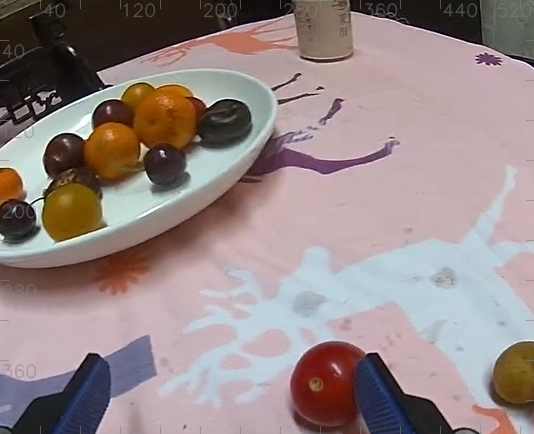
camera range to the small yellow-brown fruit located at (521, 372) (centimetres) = 11.8
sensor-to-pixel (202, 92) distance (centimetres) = 35.2
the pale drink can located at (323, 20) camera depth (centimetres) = 40.4
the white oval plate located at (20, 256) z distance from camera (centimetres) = 17.8
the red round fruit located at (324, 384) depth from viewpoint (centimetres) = 12.4
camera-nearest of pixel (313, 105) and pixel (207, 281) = pixel (207, 281)
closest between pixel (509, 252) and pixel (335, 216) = pixel (509, 252)
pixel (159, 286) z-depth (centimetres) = 19.9
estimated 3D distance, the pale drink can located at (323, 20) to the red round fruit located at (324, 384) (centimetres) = 39.1
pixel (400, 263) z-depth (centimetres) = 19.2
